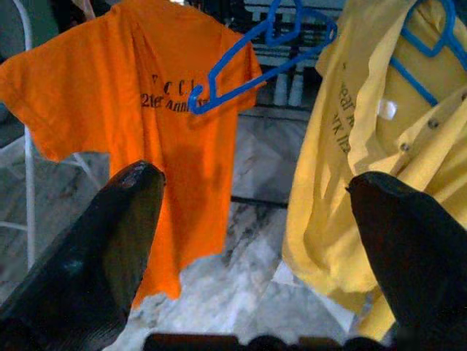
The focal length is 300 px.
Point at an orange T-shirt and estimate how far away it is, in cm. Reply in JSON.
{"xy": [147, 147], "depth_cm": 46.1}
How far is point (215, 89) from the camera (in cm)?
51.1
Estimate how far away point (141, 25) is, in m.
0.41
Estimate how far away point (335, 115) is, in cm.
49.1
